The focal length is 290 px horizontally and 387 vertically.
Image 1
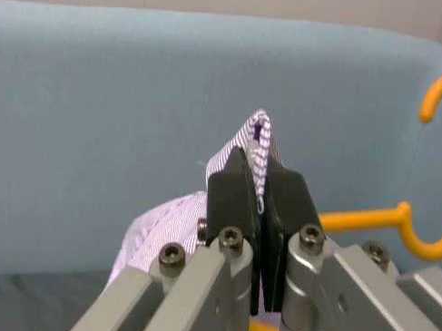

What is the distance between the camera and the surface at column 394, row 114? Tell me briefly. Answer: Maybe 60.1 cm.
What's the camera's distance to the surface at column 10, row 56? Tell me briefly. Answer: About 46.3 cm from the camera.
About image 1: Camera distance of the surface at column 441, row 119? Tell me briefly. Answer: 55.8 cm, roughly.
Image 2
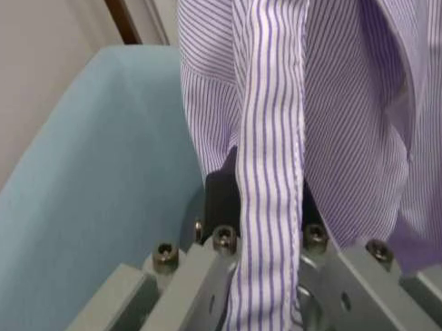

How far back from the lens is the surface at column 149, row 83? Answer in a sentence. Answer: I'd say 69.8 cm.
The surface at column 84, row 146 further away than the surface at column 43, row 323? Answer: Yes.
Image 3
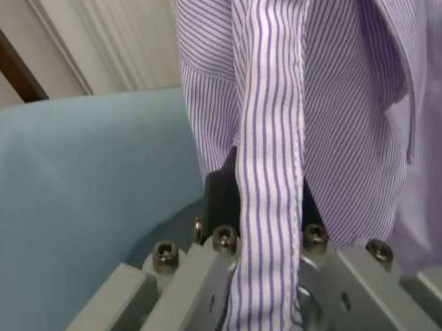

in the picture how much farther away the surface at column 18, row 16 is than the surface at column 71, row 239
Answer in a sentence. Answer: My estimate is 24.0 cm.
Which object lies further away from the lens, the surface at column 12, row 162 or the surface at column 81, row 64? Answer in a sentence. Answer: The more distant is the surface at column 81, row 64.
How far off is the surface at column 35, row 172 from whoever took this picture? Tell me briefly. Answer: Estimated at 57.7 cm.
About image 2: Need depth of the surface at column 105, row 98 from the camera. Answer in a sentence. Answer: That's 63.4 cm.
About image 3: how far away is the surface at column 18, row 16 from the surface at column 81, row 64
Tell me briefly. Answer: Around 20.1 cm.
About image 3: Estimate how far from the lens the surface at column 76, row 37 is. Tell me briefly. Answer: Around 97.2 cm.
